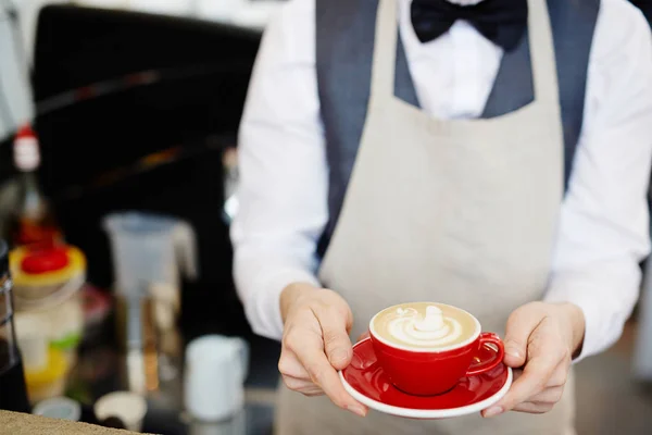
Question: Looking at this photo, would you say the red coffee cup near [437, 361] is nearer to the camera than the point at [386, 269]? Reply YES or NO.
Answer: YES

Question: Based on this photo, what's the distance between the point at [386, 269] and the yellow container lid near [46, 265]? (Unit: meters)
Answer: Roughly 0.579 meters

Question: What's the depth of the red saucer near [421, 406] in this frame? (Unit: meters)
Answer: Roughly 1.021 meters

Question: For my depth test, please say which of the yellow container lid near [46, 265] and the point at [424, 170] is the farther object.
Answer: The yellow container lid near [46, 265]

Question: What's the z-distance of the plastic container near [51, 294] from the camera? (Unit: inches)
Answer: Roughly 64.0 inches

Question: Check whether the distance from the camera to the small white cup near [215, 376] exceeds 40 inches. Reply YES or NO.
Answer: YES

